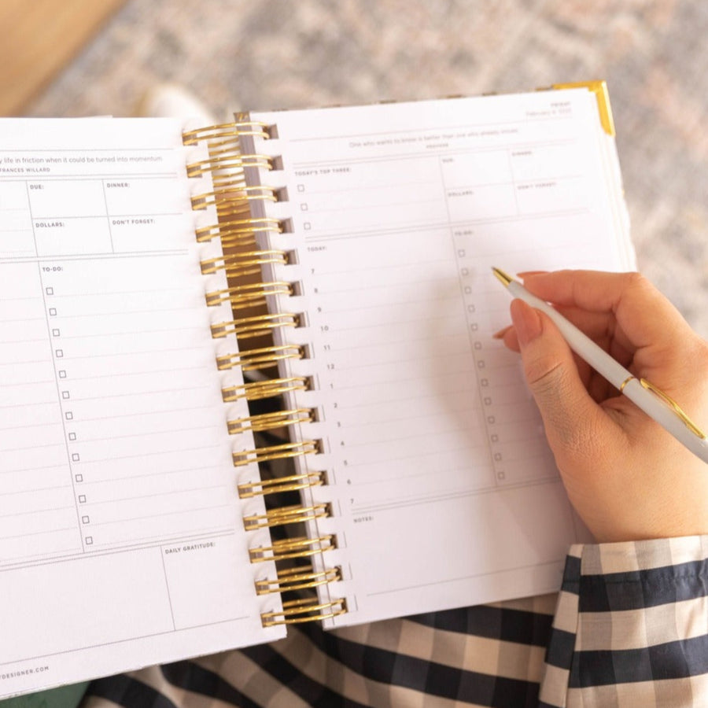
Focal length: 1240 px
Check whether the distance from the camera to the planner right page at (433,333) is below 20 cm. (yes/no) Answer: No
